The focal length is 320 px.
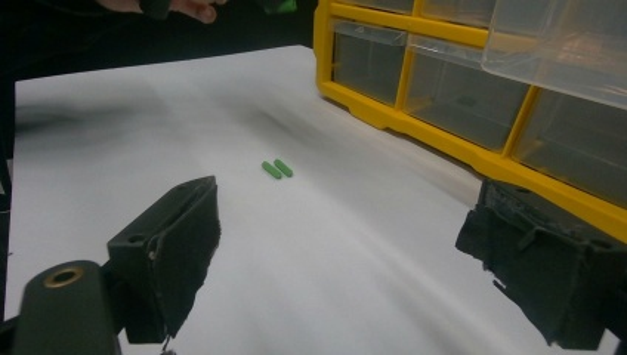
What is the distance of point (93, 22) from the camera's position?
0.319 meters

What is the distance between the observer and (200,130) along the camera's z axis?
36.2 centimetres

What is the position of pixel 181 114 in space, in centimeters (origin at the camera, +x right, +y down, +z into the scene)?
(-16.2, -7.7, 39.6)

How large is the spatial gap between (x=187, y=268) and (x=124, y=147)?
306mm

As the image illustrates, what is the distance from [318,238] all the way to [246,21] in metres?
0.542

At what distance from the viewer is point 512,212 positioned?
0.082 metres

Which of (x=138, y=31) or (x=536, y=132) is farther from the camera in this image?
(x=138, y=31)

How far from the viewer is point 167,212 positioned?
0.243 ft

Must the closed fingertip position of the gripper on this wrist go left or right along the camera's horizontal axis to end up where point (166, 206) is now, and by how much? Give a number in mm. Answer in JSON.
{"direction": "left", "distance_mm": 44}

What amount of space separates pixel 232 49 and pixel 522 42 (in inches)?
22.73

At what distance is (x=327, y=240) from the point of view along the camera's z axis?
0.225 metres

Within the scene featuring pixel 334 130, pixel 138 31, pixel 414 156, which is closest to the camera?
pixel 414 156

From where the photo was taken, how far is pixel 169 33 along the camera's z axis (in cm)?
56.1

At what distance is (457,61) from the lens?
272 mm

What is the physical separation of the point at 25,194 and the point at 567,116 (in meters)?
0.430

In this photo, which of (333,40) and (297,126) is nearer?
(297,126)

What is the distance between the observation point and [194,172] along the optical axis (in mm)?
293

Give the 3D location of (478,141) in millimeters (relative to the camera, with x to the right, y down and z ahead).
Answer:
(153, -33, 295)

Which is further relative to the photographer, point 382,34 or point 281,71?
point 281,71

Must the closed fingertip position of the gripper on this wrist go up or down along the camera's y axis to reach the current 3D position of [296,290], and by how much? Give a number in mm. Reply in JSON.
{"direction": "down", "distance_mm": 61}

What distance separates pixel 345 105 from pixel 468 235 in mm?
348

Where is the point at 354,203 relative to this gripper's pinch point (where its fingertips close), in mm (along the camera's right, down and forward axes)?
(25, 15, 148)

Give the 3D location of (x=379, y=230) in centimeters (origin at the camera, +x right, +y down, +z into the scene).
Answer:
(4.9, 3.9, 23.5)

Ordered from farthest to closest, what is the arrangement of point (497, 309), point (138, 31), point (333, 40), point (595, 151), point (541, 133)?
1. point (138, 31)
2. point (333, 40)
3. point (541, 133)
4. point (595, 151)
5. point (497, 309)

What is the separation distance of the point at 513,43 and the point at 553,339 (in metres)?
0.141

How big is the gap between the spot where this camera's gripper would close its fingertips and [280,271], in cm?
10.9

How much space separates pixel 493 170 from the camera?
0.904 feet
